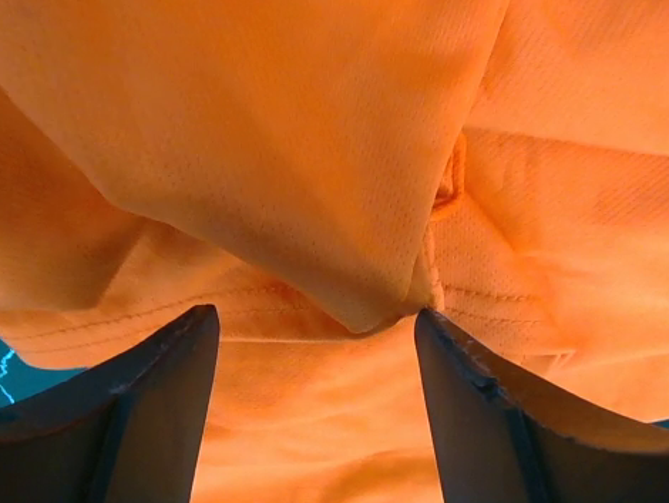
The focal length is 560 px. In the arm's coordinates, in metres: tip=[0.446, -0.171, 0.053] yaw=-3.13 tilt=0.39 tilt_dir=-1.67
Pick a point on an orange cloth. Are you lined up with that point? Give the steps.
Orange cloth: at (323, 120)
Where the gripper would land: (315, 296)
Error right in the picture ~ 0.002 m
Error up in the picture ~ 0.055 m
Picture right, in the arm's axes = (cos(yaw), sin(yaw)) = (cos(-3.13), sin(-3.13)) = (-1.000, -0.012)
Picture up, in the arm's axes = (-sin(yaw), cos(yaw)) = (0.012, -1.000)
Move = error right * picture right + error up * picture up = 0.002 * (-1.000, -0.012) + 0.055 * (0.012, -1.000) = (-0.001, -0.055) m
Goal = tip + move = (0.446, -0.171) + (-0.001, -0.055) = (0.445, -0.226) m
Distance to move = sqrt((-0.001)**2 + (-0.055)**2) = 0.055 m
Lined up (within 0.02 m)? 0.055 >= 0.02, so no
